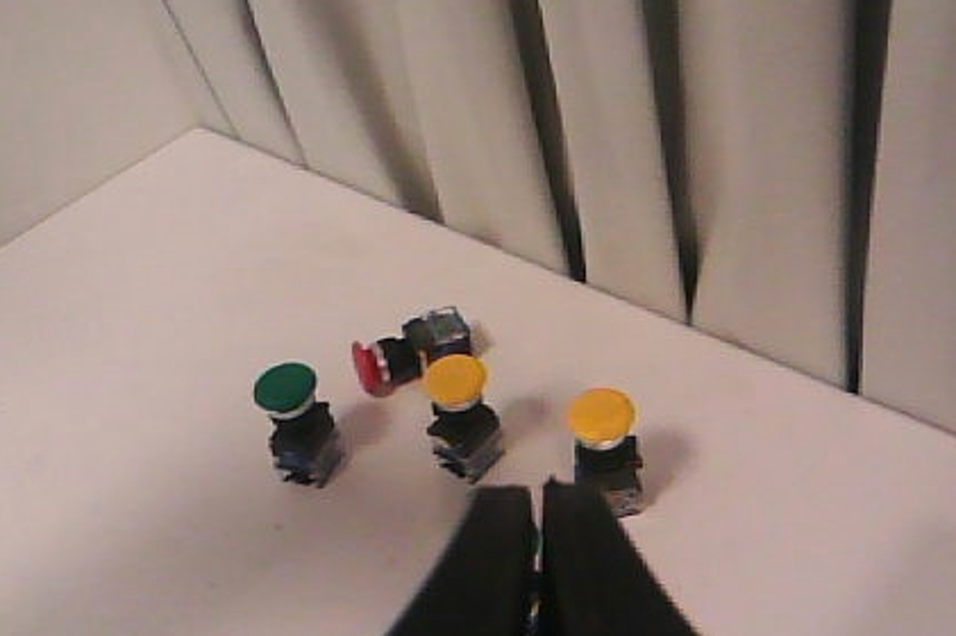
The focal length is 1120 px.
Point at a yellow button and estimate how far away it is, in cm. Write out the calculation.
Location: (600, 414)
Edge pixels: (568, 416), (634, 416)
Size in pixels = 634 - 568 = 66 px
True size ~ 3.6 cm
Depth = focal length * true size / size in pixels = 1120 * 3.6 / 66 = 61.1 cm
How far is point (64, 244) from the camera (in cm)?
93.4
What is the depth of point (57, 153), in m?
0.947
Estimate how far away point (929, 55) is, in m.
0.495
